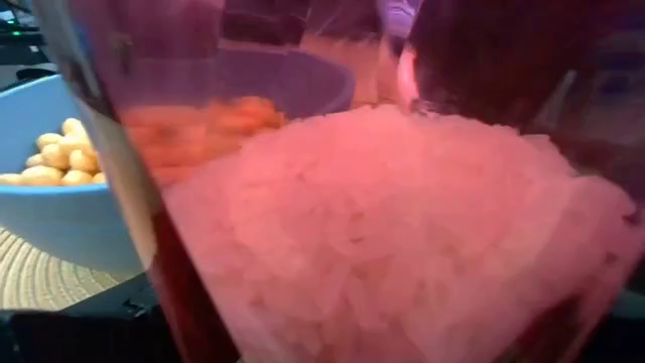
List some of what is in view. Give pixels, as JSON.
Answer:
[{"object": "pink translucent cup", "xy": [384, 222]}]

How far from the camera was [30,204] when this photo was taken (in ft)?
0.30

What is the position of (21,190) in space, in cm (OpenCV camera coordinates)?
(-8.2, 0.2, 9.0)

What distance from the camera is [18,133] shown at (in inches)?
6.03

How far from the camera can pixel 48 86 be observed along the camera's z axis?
0.17 metres

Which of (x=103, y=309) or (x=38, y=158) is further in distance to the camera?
(x=38, y=158)

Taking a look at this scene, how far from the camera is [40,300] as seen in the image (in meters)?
0.14

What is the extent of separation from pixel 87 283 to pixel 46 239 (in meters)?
0.06

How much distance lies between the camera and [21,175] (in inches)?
5.15

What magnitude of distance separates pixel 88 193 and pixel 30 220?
0.072ft

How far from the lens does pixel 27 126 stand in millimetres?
158

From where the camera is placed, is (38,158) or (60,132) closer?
(38,158)

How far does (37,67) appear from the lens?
0.45 meters

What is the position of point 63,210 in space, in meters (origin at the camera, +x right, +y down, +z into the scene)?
(-0.072, 0.008, 0.092)

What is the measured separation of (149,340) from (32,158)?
0.464 ft

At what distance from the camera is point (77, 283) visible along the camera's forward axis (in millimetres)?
150
